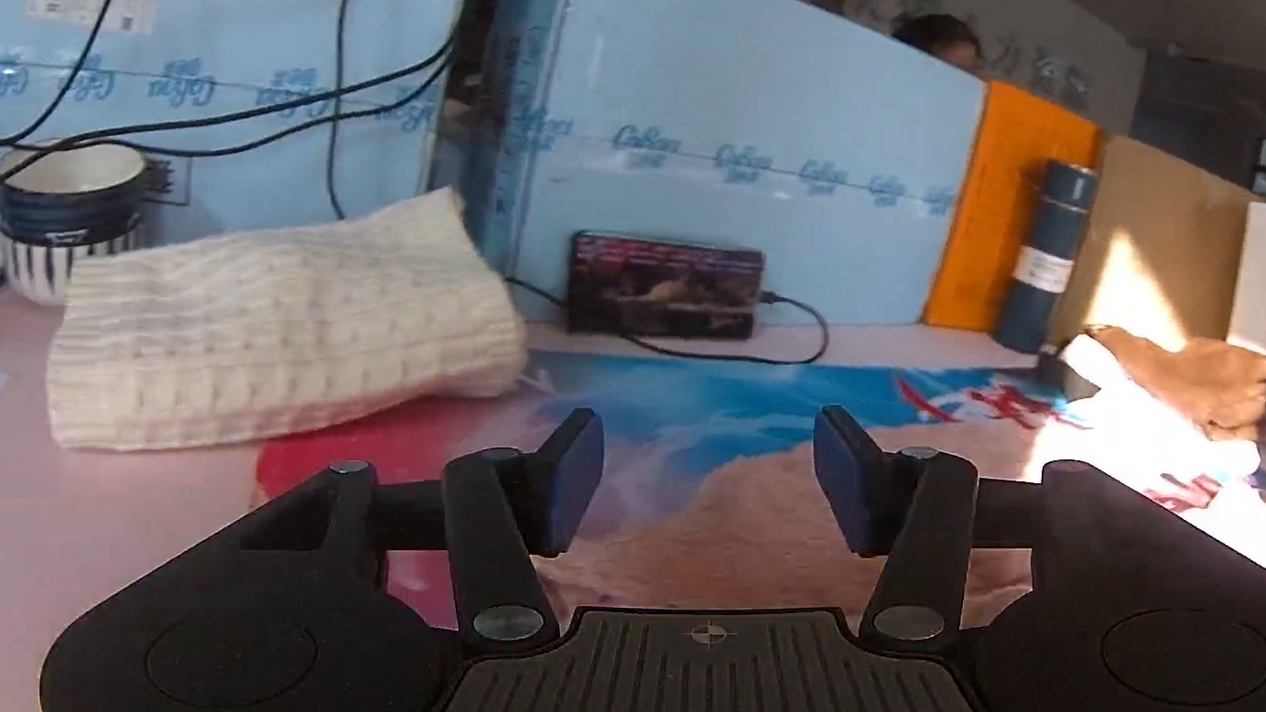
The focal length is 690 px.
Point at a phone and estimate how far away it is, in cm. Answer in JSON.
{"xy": [624, 285], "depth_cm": 48.5}
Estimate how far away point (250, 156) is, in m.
0.366
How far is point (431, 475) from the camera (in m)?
0.270
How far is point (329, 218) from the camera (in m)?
0.397
